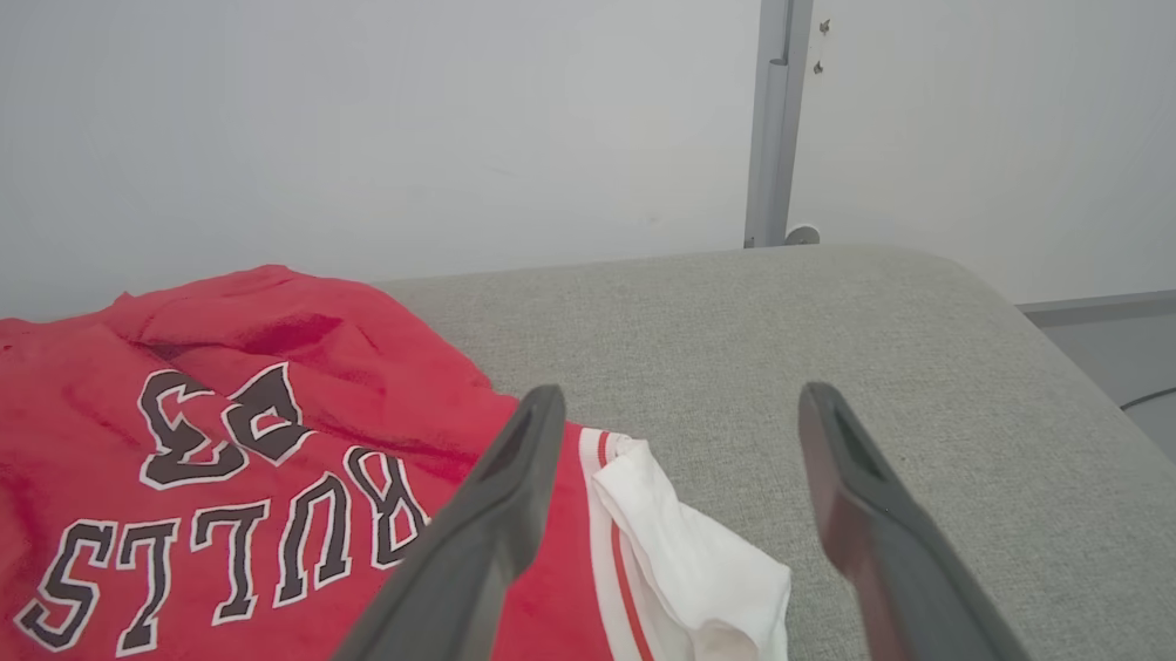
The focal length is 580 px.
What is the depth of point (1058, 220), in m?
0.74
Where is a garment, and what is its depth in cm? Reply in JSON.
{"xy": [197, 447], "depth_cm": 27.2}
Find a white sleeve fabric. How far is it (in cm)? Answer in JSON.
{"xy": [719, 581], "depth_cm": 21.2}
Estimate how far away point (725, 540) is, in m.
0.23
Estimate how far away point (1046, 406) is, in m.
0.33
